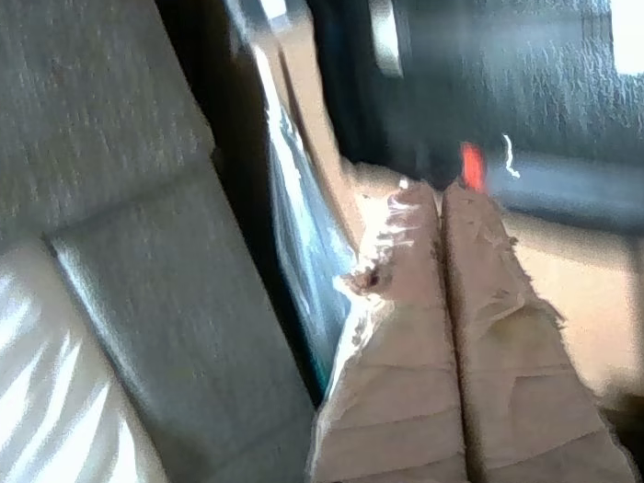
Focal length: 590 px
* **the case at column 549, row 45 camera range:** 0.271 m
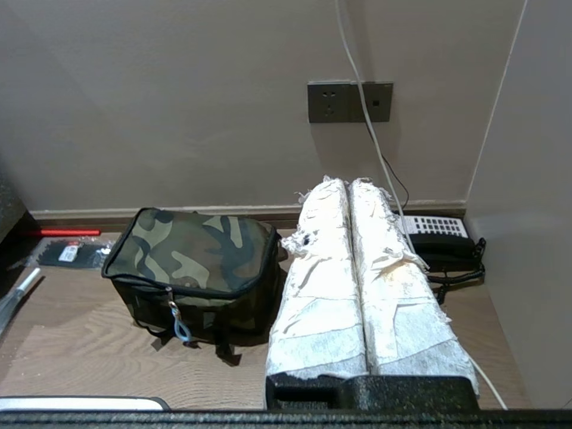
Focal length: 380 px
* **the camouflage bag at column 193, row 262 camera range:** 0.772 m
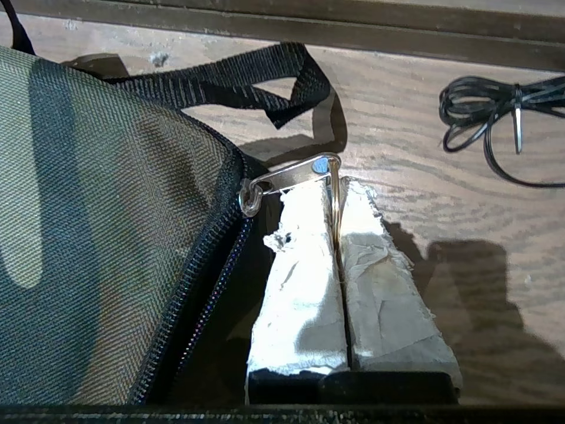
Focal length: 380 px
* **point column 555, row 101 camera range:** 0.262 m
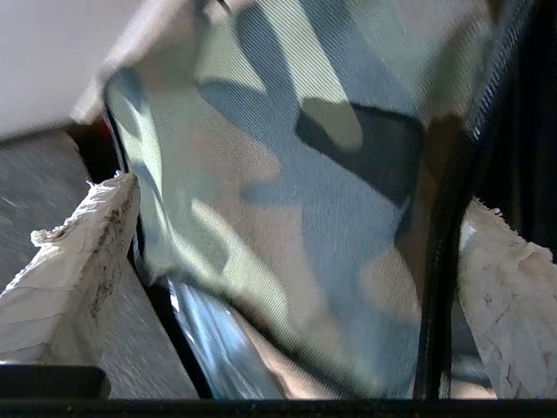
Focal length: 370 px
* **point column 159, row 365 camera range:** 0.697 m
